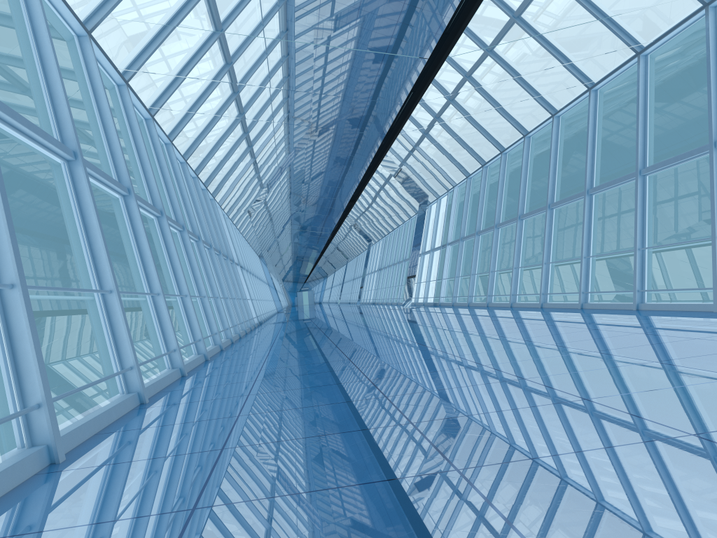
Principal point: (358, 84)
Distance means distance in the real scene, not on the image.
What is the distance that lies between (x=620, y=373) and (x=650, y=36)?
763 cm

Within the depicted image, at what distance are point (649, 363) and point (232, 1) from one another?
5360 mm

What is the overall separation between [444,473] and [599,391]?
5.51ft

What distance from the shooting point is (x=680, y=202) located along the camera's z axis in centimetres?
3745

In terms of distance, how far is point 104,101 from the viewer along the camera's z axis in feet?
26.1

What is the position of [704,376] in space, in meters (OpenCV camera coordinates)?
(2.13, 1.80, 3.65)

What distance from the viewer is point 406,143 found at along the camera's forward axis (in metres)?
12.7

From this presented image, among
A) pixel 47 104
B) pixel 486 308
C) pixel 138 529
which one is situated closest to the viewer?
pixel 138 529

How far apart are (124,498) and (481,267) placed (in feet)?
111

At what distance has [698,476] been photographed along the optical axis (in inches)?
78.0

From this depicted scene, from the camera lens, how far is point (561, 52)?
950 cm

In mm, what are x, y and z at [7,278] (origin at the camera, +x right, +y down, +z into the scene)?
(-2056, 1137, 3471)

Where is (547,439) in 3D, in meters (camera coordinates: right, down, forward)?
(0.83, 1.57, 2.62)

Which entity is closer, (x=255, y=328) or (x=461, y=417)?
(x=461, y=417)

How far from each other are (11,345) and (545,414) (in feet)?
9.73

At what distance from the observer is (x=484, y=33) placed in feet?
24.7

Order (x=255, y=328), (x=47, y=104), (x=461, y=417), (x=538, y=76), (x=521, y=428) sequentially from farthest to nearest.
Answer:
(x=47, y=104), (x=255, y=328), (x=538, y=76), (x=461, y=417), (x=521, y=428)

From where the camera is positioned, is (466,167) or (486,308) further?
(466,167)

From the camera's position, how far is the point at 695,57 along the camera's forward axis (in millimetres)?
44055

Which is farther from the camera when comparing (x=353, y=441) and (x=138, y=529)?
(x=353, y=441)

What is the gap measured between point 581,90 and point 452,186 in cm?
1183

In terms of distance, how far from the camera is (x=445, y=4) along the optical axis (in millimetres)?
6513

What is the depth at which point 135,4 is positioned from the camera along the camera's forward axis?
7244mm
